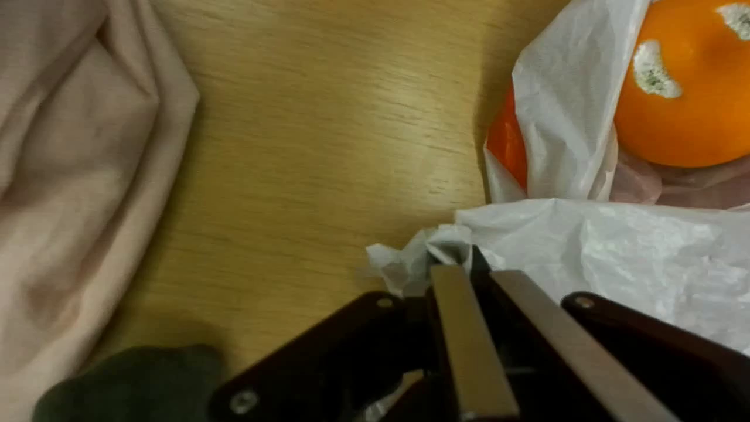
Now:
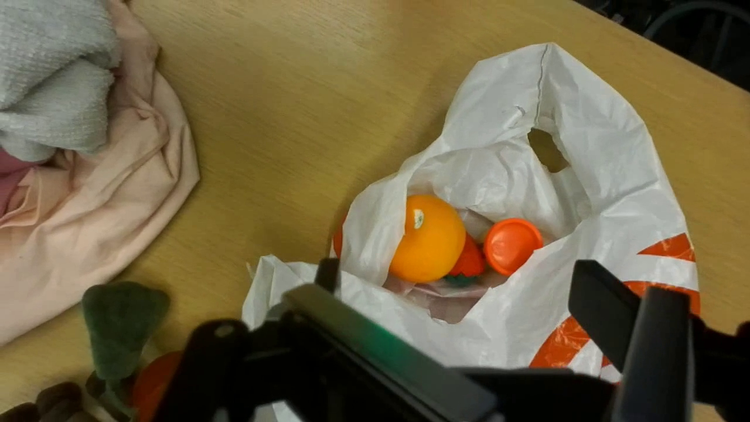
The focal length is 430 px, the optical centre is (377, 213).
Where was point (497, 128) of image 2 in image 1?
out of view
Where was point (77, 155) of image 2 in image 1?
out of view
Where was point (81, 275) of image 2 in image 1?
[12, 373]
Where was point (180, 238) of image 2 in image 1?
[201, 229]
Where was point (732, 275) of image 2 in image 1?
out of view
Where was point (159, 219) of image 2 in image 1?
[145, 201]
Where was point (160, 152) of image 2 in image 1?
[100, 46]
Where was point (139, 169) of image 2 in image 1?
[64, 90]
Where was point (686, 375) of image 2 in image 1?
on the gripper
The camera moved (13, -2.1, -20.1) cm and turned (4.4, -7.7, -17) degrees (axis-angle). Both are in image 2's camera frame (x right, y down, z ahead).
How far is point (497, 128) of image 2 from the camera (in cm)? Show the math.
In image 1: out of view, so can't triangulate
Depth by eye ≈ 36.9 cm
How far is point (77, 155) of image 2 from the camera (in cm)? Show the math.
In image 1: out of view, so can't triangulate
Depth by eye ≈ 38.1 cm
